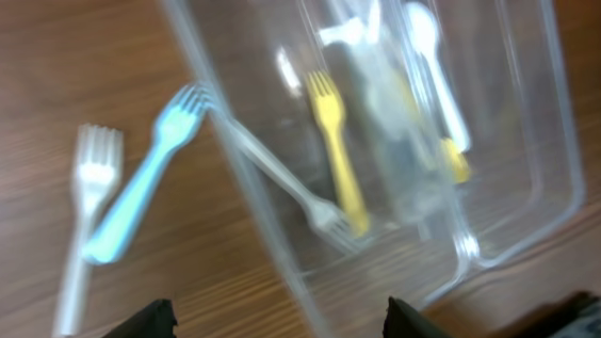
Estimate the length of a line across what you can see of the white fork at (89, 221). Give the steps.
Real size ≈ 16.7 cm
Opposite edges: (71, 335), (104, 127)
Size in the image = √((104 - 71)² + (335 - 127)²) = 211 px
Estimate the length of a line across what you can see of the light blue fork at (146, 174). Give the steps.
Real size ≈ 16.4 cm
Opposite edges: (94, 263), (200, 86)
Size in the image = √((200 - 94)² + (263 - 86)²) = 206 px
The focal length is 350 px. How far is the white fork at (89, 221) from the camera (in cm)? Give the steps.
Distance from the camera = focal length × real size / size in the image = 350 × 16.7 / 211 = 27.7 cm
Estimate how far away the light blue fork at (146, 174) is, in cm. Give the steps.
Distance from the camera = focal length × real size / size in the image = 350 × 16.4 / 206 = 27.9 cm
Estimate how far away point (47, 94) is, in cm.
25.0
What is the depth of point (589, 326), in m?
0.433
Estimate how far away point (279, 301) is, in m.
0.324
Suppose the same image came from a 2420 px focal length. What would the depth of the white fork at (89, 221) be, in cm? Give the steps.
Distance from the camera = focal length × real size / size in the image = 2420 × 16.7 / 211 = 191.5 cm
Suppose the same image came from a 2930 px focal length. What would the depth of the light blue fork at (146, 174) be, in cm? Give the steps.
Distance from the camera = focal length × real size / size in the image = 2930 × 16.4 / 206 = 233.3 cm
